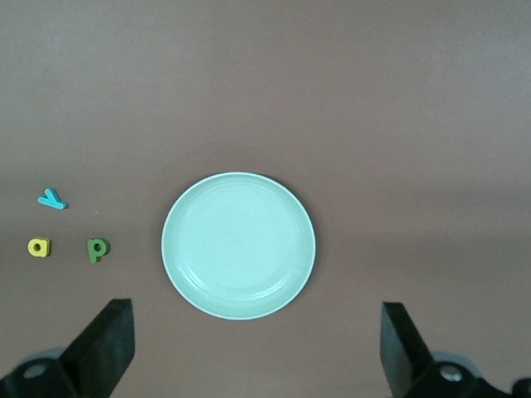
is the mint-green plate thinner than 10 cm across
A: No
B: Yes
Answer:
A
